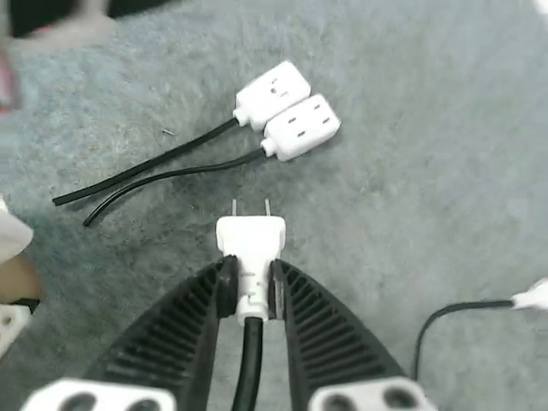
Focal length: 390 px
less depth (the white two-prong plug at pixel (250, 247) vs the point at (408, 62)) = the white two-prong plug at pixel (250, 247)
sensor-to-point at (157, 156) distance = 26.6 centimetres
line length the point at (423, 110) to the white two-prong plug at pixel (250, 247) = 24.5 centimetres
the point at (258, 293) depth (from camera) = 12.9 centimetres
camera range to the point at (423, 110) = 32.6 centimetres
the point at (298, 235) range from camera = 27.2 centimetres
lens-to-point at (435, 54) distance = 34.5 centimetres
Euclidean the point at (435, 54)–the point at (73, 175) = 31.0 centimetres
